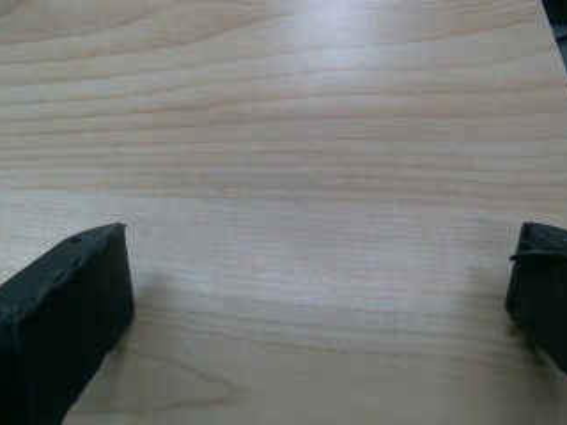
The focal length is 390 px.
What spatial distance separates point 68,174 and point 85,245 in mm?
53

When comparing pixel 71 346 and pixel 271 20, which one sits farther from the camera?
pixel 271 20

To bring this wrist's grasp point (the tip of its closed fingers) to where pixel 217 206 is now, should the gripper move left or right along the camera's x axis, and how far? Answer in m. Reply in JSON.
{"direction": "left", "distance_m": 0.028}

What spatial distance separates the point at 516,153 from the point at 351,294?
0.223 ft

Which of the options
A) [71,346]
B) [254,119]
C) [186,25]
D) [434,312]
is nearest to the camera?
[71,346]

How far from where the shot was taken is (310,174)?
11.2cm

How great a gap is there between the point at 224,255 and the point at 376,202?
0.04 metres

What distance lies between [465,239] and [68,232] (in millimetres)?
107

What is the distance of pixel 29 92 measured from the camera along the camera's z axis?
0.423ft

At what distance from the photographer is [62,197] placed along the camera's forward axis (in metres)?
0.11

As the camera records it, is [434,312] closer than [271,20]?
Yes

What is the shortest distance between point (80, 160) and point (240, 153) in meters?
0.05

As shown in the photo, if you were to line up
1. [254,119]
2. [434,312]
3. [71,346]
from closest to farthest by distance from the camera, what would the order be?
[71,346] < [434,312] < [254,119]

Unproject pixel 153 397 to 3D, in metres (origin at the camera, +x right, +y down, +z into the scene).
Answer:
(-0.029, 0.042, 0.086)

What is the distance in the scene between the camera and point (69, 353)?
2.52 inches

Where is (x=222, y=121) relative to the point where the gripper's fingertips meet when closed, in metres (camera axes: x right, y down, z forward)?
(-0.029, -0.035, 0.009)

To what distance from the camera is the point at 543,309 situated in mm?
73

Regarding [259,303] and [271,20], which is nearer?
[259,303]

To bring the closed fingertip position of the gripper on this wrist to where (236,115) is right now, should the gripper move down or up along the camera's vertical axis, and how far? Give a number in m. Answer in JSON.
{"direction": "up", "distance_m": 0.037}

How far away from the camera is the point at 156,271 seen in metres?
0.10

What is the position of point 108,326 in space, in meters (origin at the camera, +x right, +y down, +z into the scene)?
(-0.034, 0.022, 0.075)

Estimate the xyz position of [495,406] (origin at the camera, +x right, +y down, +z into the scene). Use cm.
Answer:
(4.7, 4.3, 8.4)

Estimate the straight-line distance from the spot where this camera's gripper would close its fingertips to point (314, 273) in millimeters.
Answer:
16

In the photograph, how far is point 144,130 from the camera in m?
0.12

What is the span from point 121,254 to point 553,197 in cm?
11.4

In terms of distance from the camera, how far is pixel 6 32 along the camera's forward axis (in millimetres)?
143

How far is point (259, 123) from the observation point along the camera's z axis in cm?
12.1
